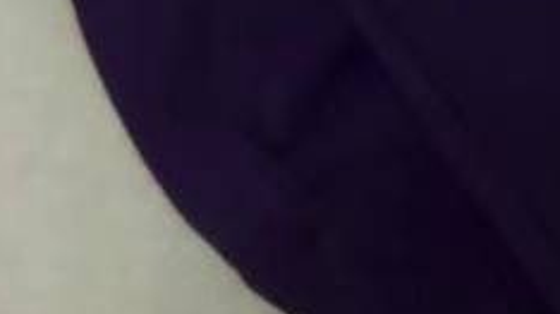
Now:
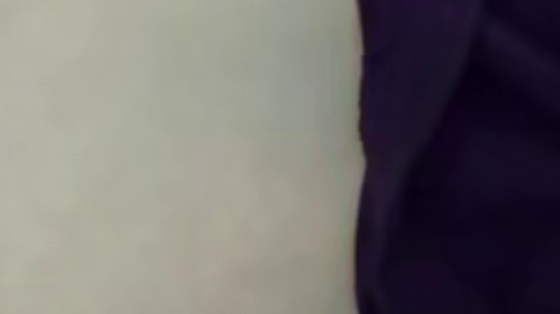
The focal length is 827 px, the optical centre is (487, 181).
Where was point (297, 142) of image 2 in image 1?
out of view
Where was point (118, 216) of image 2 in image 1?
out of view
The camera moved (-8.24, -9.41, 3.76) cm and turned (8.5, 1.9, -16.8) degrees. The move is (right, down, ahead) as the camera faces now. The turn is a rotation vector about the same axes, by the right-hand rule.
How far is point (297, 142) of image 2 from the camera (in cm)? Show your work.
Same point in image 1: out of view, so can't triangulate
Estimated depth ~ 15.2 cm
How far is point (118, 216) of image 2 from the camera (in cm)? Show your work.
Same point in image 1: out of view, so can't triangulate
Estimated depth ~ 14.3 cm
